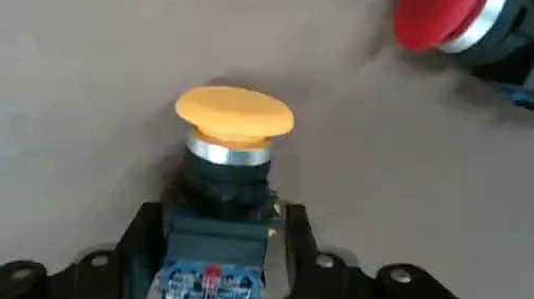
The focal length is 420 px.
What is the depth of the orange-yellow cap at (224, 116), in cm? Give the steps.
Actual size ≈ 3.6 cm
Opposite edges: (178, 113), (293, 121)
Size in pixels = √((293 - 178)² + (121 - 113)²) = 115 px
Depth = focal length · actual size / size in pixels = 420 · 3.6 / 115 = 13.1 cm
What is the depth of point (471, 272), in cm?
17.1
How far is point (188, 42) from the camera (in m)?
0.149
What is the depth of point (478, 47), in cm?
12.6
